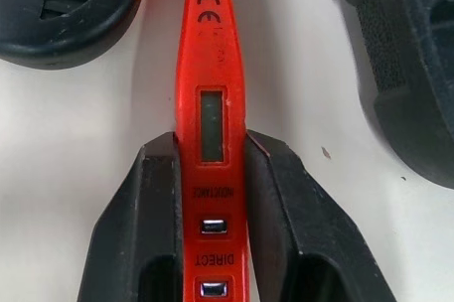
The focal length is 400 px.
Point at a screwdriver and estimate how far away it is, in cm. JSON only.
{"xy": [210, 76], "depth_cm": 9.3}
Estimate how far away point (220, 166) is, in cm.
9.0
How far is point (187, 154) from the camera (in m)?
0.091
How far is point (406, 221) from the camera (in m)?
0.106
